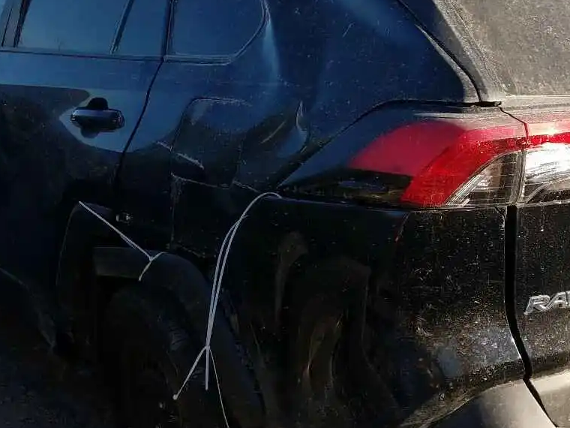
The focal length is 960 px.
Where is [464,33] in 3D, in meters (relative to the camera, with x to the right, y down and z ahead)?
(0.38, -0.38, 1.99)

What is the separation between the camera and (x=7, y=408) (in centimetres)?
375

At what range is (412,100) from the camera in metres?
1.94

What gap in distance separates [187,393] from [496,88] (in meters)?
1.10

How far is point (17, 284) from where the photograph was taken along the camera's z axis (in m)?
3.44

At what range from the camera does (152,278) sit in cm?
256

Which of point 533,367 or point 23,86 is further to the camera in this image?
point 23,86

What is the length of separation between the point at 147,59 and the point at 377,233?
1098mm

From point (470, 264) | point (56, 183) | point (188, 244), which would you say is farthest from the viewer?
point (56, 183)

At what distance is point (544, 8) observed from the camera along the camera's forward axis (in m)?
2.15

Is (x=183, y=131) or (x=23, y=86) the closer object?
(x=183, y=131)

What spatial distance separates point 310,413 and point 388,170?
584 millimetres

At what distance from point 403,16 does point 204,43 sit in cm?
68

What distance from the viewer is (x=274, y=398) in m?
2.20

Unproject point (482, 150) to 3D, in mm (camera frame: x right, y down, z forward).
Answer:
(384, -123, 1837)

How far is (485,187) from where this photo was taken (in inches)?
73.7

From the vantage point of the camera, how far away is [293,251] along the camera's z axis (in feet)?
6.83

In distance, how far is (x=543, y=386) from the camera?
6.44 feet

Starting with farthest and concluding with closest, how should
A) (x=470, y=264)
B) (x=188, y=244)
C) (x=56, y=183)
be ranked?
(x=56, y=183) → (x=188, y=244) → (x=470, y=264)

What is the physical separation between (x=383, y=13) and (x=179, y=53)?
0.75 m

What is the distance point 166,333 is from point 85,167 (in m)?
0.64

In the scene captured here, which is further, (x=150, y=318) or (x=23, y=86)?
(x=23, y=86)

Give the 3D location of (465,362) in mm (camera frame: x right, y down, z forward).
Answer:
(361, 295, 1910)
